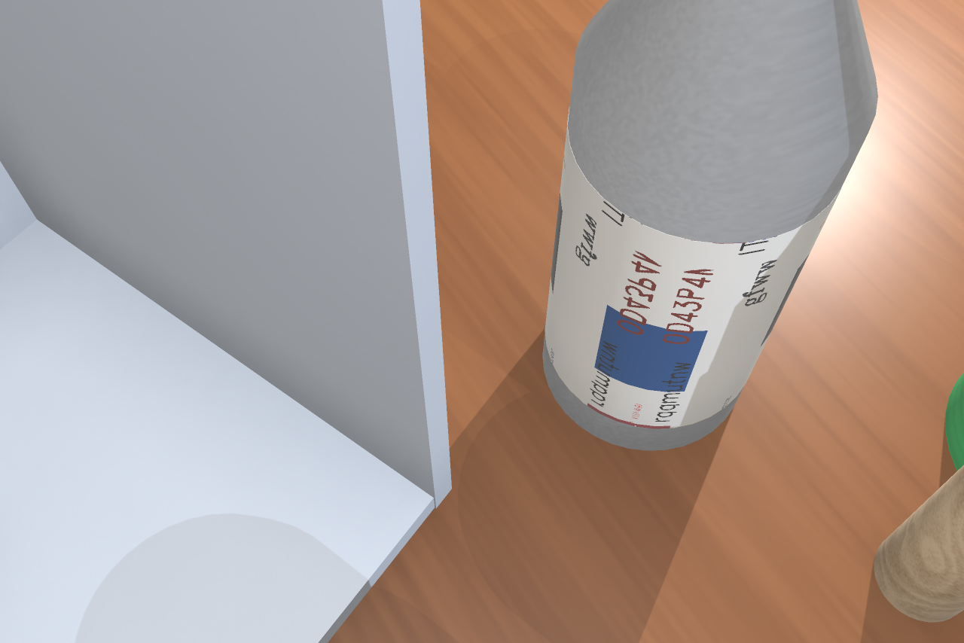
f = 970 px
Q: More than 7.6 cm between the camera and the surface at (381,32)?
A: Yes.
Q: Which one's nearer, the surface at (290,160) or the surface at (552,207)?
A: The surface at (290,160).
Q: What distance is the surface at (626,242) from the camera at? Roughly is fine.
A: 21 cm.
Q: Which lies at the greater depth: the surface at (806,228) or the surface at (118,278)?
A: The surface at (118,278).
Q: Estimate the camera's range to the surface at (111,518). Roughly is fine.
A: 26 cm.
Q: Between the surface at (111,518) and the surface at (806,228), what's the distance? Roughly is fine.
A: 19 cm.
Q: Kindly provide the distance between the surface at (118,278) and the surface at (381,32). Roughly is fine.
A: 21 cm.
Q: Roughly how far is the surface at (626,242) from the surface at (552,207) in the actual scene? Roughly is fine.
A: 13 cm.
